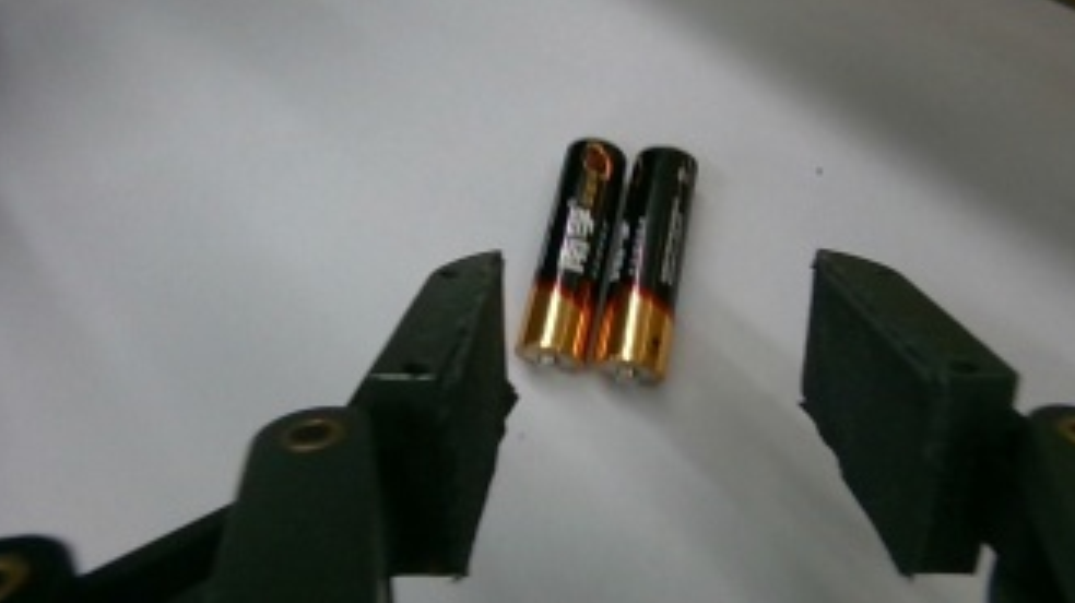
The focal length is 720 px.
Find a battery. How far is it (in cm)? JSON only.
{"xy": [562, 303], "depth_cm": 13.9}
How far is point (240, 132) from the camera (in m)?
0.185
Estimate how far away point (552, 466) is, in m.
0.135
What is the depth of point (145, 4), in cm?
21.5
